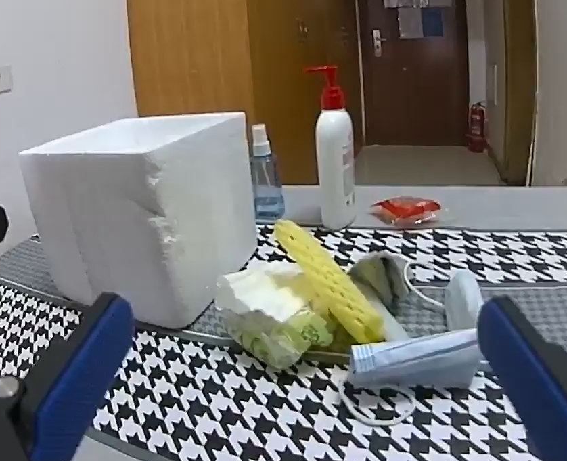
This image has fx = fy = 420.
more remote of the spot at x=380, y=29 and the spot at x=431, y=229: the spot at x=380, y=29
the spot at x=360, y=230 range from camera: 1.7ft
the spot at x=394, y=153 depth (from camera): 12.0ft
